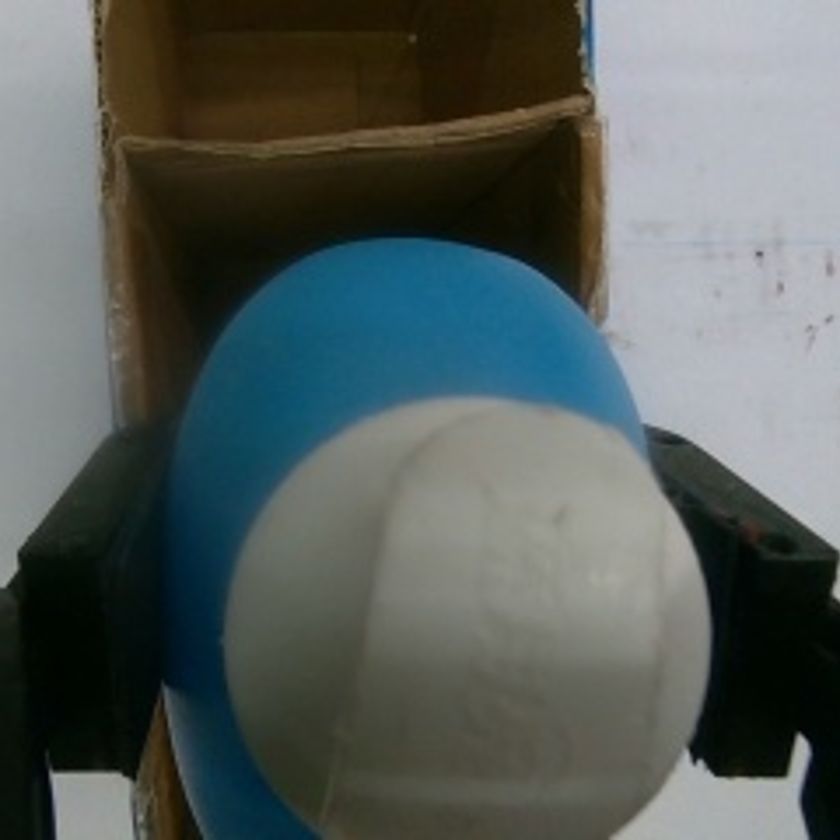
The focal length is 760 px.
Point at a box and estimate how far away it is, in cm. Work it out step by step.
Pixel: (362, 148)
Edges: (107, 212), (600, 199)
Apparent size = sqrt((600 - 107)**2 + (212 - 199)**2) = 493 px
True size ~ 9.9 cm
Depth = focal length * true size / apparent size = 760 * 9.9 / 493 = 15.3 cm
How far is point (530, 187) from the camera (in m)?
0.18
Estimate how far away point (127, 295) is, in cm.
15.2
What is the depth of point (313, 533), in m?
0.06
